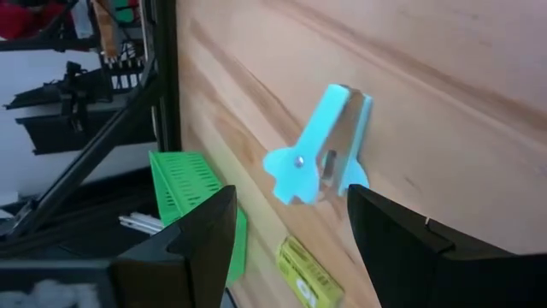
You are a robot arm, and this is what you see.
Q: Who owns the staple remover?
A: I can't tell who owns it from the photo.
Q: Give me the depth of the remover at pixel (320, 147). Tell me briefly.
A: The remover at pixel (320, 147) appears at a camera distance of 4.5 in.
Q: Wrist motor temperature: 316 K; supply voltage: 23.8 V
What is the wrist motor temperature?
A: 316 K
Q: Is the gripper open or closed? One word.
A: Open
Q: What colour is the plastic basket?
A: Bright green
